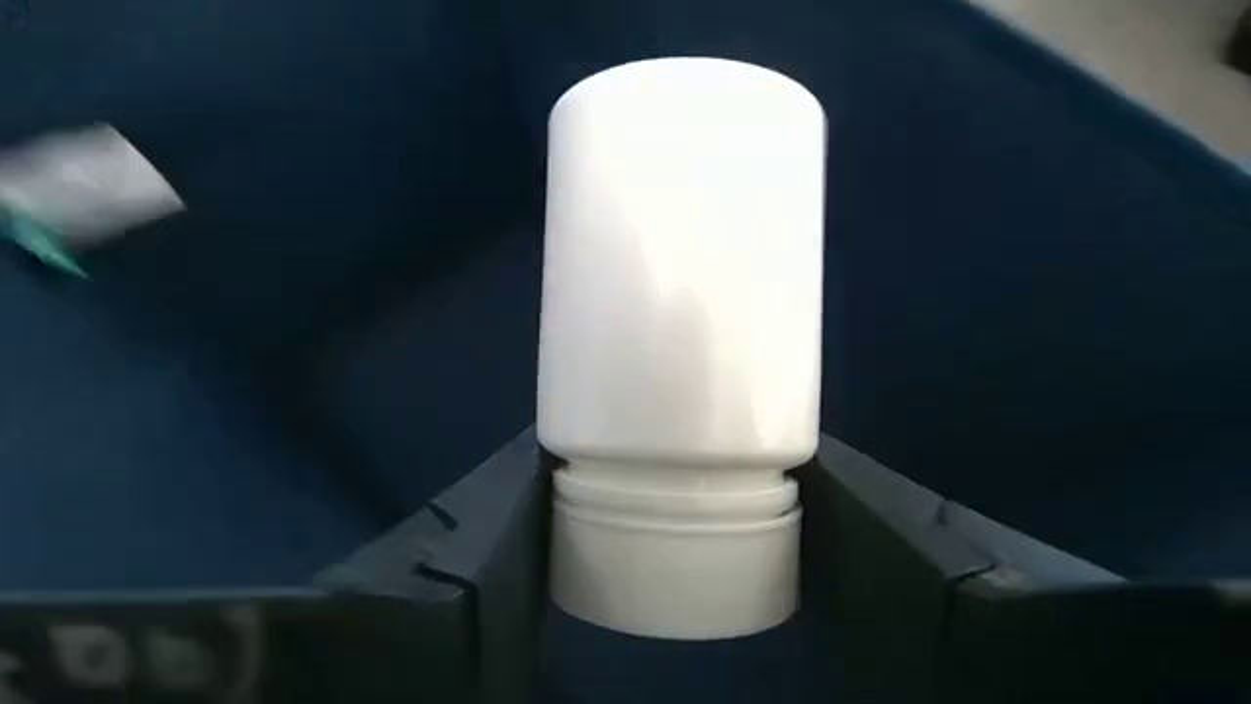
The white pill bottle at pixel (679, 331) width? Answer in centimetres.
4.1 centimetres

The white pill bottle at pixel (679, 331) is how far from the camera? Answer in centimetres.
8.2 centimetres

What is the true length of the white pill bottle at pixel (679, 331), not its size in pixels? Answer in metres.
0.075 metres

